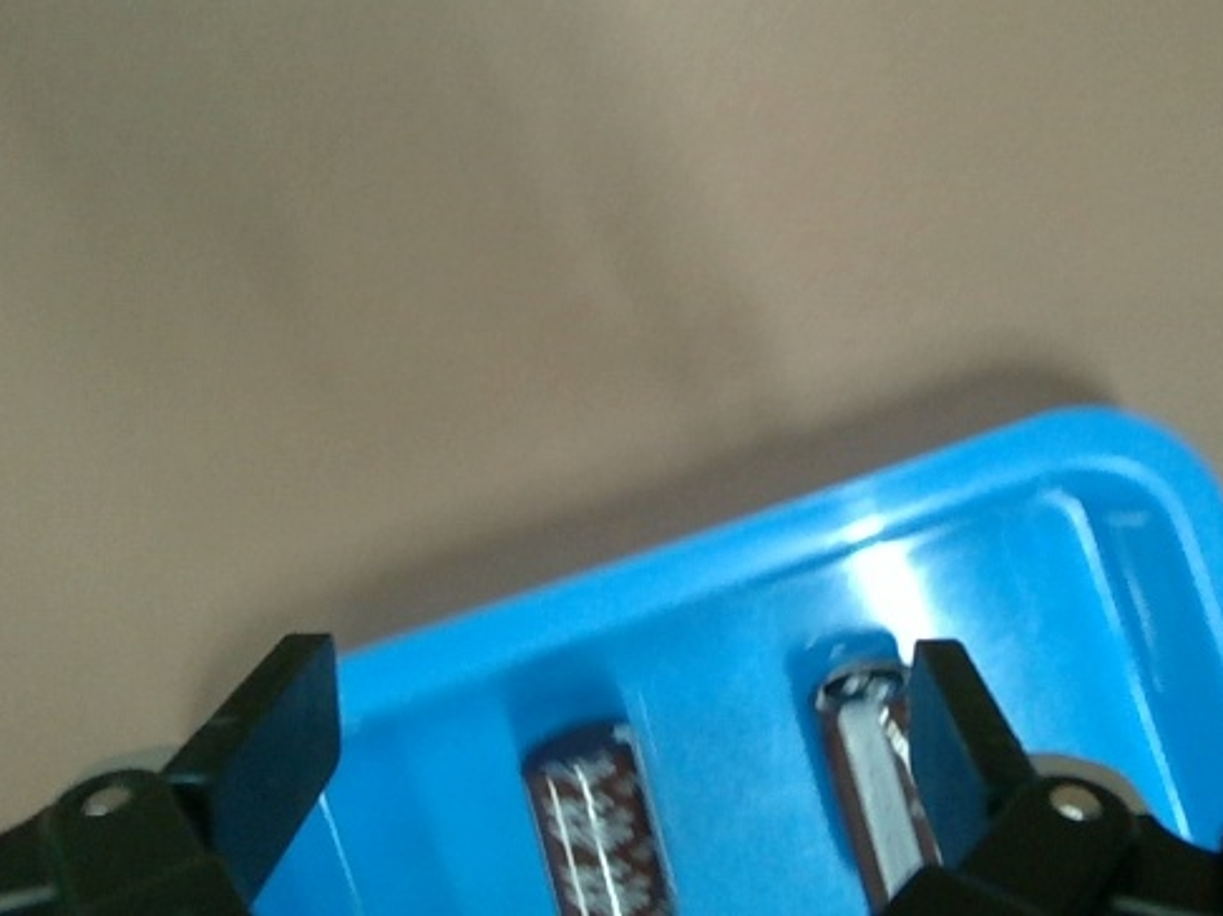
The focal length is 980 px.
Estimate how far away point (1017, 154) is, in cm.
25.8
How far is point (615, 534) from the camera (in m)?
0.258
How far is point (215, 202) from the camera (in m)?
0.254
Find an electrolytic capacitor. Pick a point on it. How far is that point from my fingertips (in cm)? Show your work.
Where the fingertips would meet: at (623, 691), depth ≈ 16.4 cm
Electrolytic capacitor: at (585, 783), depth ≈ 23.9 cm
Forward = object depth - fingertip depth = 23.9 - 16.4 = 7.5 cm
Right of the fingertips ≈ -1.4 cm
Down from the fingertips ≈ 5.1 cm
Total distance = √(forward² + right² + down²) = √(7.5² + (-1.4)² + 5.1²) = 9.2 cm
